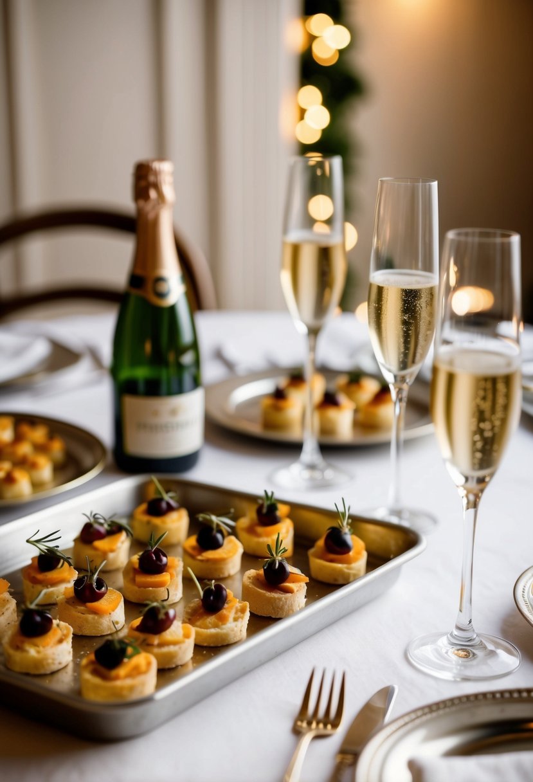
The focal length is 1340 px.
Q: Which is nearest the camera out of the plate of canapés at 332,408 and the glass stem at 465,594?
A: The glass stem sits closer.
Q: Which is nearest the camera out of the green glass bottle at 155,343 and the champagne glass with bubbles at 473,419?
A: The champagne glass with bubbles sits closer.
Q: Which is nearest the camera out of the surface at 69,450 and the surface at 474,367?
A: The surface at 474,367 sits closer.
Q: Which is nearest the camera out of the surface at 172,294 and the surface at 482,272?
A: The surface at 482,272 sits closer.
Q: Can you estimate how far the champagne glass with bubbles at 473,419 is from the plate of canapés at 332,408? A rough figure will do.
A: I get 392 mm.
